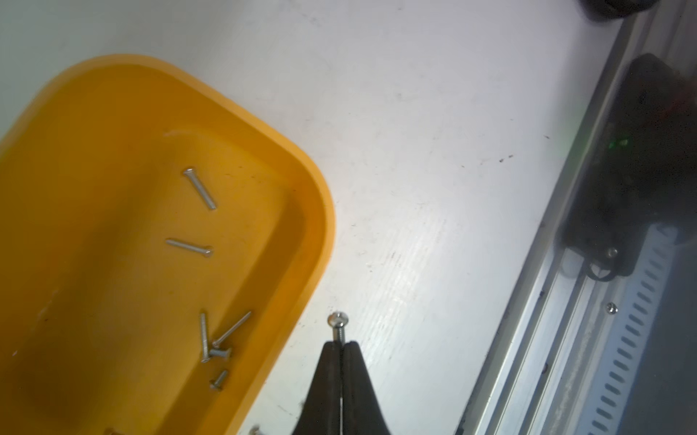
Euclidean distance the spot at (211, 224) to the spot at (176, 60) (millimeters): 124
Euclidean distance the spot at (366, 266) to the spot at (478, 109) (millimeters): 168
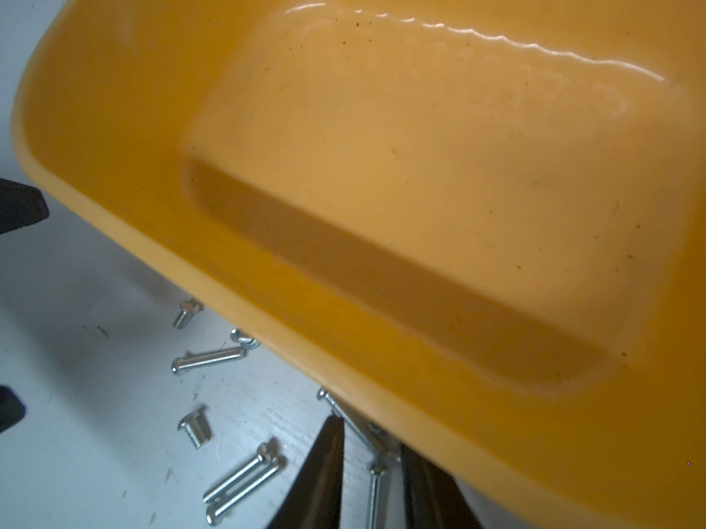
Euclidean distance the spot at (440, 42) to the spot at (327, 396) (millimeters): 165
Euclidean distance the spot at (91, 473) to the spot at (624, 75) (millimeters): 286
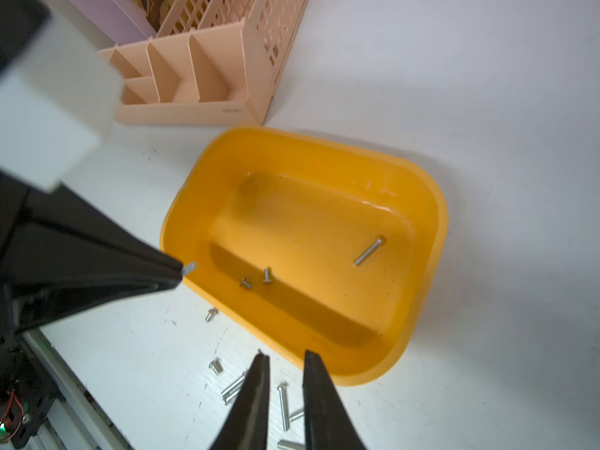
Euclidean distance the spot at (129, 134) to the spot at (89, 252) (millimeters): 427
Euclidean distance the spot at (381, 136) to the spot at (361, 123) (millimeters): 30
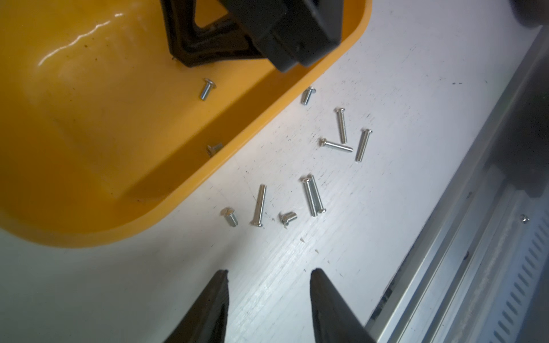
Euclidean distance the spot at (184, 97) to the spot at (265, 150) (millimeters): 79
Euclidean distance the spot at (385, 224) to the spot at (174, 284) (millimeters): 190
